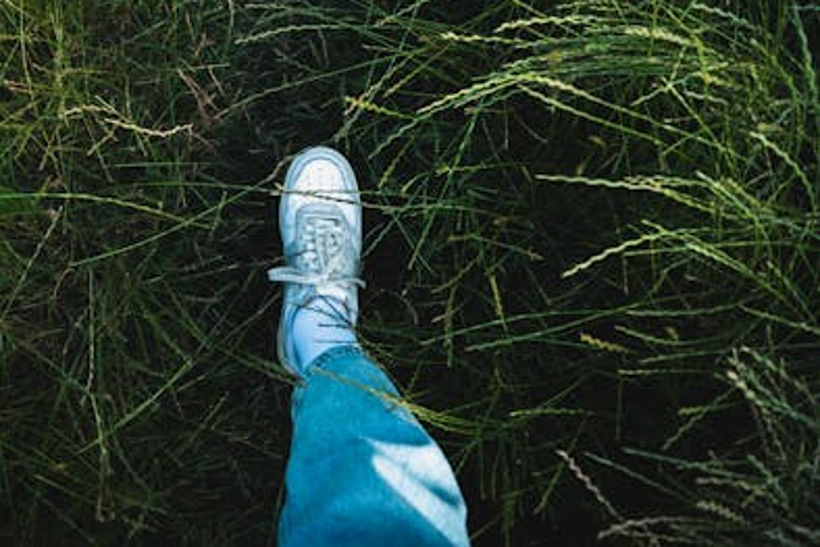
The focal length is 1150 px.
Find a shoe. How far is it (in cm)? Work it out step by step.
Location: (319, 254)
Edges: (300, 375), (325, 148)
Span in pixels = sqrt((325 - 300)**2 + (375 - 148)**2) = 228 px
Physical span ~ 26.0 cm
Depth = focal length * physical span / span in pixels = 1150 * 26.0 / 228 = 131.1 cm
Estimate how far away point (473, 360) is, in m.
1.223
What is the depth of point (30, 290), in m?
1.275
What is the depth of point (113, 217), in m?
1.283
